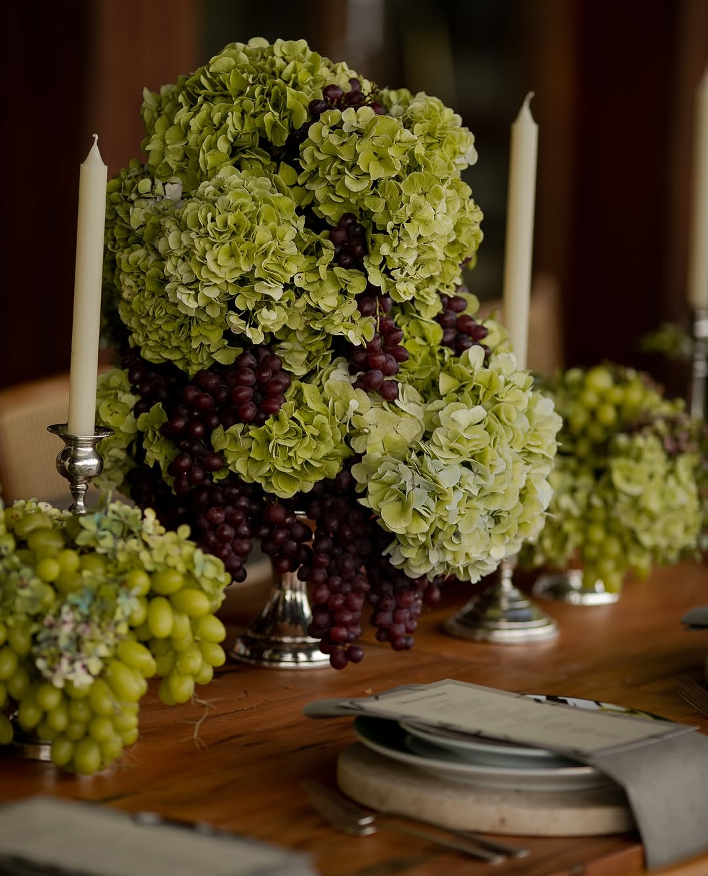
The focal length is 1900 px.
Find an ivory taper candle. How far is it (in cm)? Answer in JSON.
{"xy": [88, 294], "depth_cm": 158.0}
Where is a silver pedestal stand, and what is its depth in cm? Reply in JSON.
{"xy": [502, 615], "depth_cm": 196.1}
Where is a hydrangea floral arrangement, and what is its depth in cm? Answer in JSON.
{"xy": [316, 341], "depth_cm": 164.3}
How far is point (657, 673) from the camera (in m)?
1.799
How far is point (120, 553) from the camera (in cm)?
141.1
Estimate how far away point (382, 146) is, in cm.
158.0
